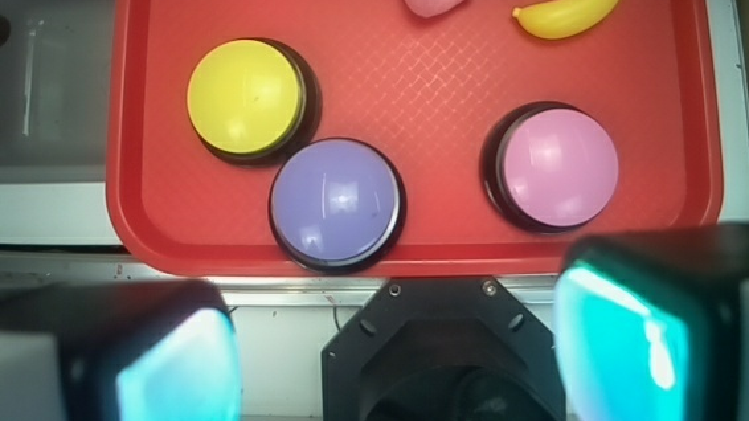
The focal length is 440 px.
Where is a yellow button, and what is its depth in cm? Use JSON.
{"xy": [248, 98], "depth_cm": 26.3}
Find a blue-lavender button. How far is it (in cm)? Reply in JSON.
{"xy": [338, 200], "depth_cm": 25.0}
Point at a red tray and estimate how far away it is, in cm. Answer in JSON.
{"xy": [396, 90], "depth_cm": 30.1}
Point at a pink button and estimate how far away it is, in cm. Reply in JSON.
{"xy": [560, 167], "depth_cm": 26.3}
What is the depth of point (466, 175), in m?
0.30
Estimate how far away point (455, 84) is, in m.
0.30
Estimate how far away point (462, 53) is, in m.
0.30
